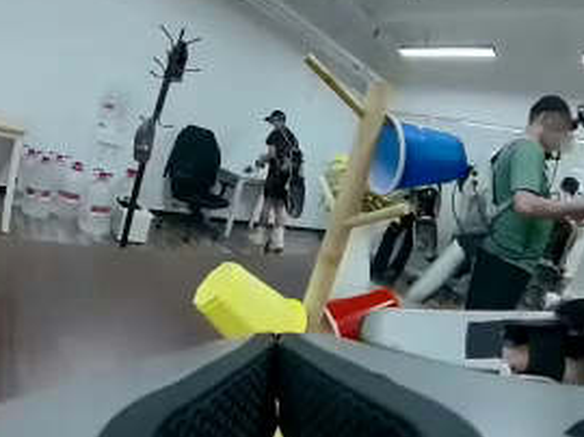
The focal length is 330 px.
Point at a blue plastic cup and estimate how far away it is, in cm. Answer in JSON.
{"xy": [412, 156], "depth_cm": 24.4}
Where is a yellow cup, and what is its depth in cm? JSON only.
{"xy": [230, 310], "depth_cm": 24.1}
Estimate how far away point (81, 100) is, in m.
2.748
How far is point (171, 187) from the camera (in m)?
3.187
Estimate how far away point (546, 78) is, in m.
3.452
